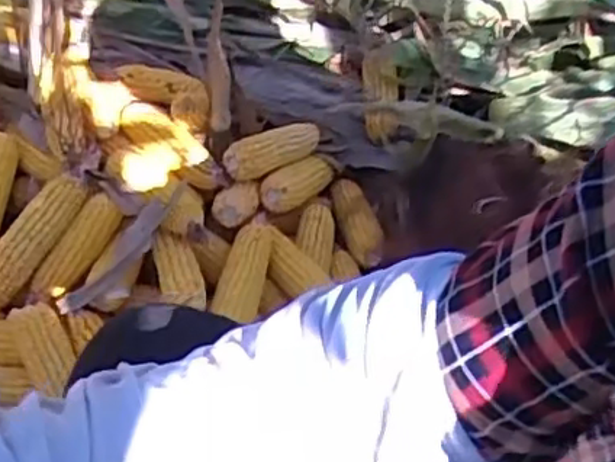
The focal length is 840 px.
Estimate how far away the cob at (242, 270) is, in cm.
98.2
